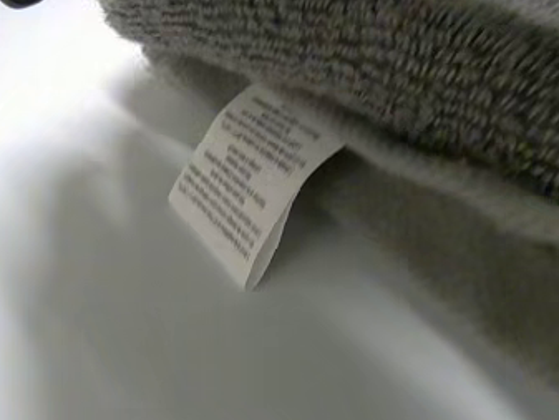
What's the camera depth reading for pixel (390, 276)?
Roughly 9.2 in from the viewpoint.
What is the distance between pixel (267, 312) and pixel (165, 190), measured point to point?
Just about 3.7 in.
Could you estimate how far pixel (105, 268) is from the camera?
About 10.8 in.
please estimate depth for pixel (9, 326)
Around 10.3 in.
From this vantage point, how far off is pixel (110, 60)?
It's roughly 16.2 in from the lens.
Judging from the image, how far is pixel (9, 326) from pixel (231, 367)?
About 3.9 in.
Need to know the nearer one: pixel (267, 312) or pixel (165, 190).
Looks like pixel (267, 312).
